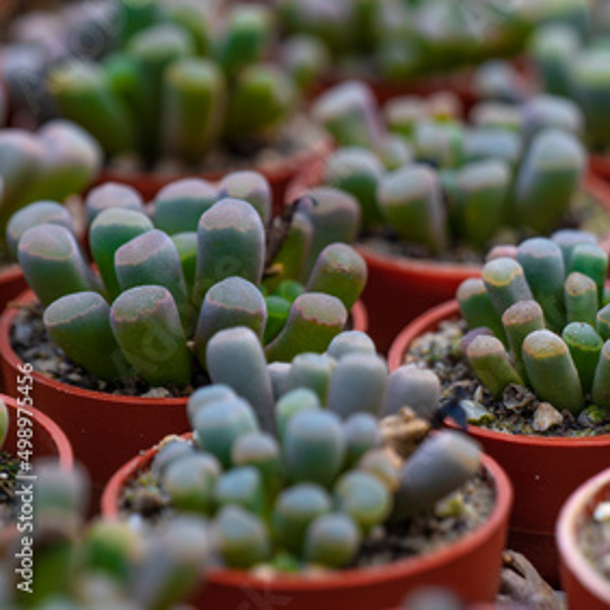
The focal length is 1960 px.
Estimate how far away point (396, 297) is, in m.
0.35
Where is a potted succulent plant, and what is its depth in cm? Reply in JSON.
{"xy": [585, 364], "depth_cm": 29.5}
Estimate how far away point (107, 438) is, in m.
0.30
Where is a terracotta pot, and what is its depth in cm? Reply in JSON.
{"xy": [591, 453], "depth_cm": 28.5}
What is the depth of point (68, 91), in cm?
37.0
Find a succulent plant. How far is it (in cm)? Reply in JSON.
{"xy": [189, 275], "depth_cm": 30.6}
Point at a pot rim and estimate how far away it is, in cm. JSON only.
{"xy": [357, 572], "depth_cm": 25.3}
